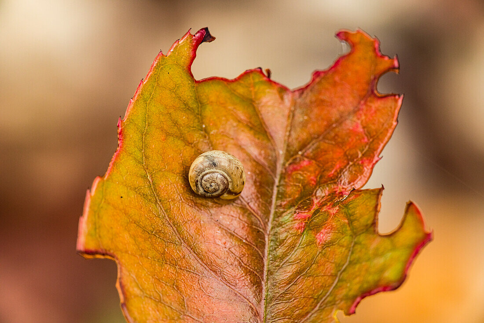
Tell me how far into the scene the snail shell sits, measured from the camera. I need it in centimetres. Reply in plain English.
The camera is 8.4 cm from the snail shell.
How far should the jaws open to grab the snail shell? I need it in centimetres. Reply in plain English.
Approximately 1.0 cm.
